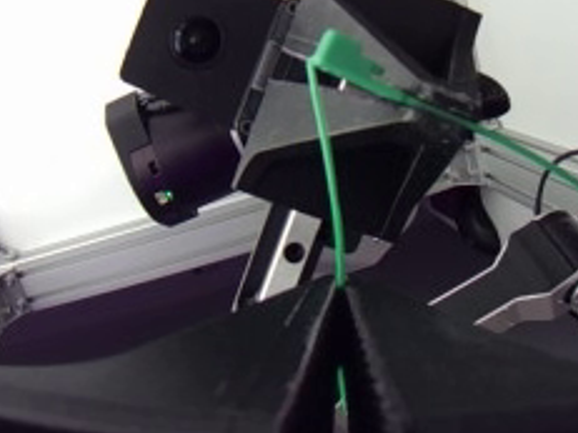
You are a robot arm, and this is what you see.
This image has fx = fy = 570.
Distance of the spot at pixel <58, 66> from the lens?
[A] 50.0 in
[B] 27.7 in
B

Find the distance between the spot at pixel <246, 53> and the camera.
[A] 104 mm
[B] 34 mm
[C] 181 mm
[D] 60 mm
C

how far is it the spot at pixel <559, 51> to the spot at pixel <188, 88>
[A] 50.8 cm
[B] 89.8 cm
A

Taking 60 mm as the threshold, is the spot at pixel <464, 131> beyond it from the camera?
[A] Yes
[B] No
A

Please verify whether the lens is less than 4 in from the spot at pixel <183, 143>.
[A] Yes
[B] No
B

